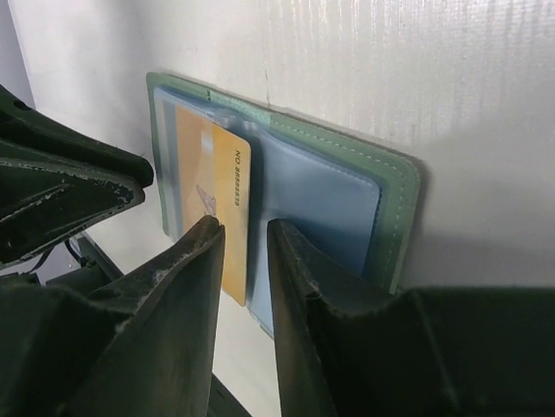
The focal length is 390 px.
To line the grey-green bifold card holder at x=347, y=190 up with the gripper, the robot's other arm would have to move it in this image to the left.
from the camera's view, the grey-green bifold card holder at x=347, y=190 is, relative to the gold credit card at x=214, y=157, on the right.
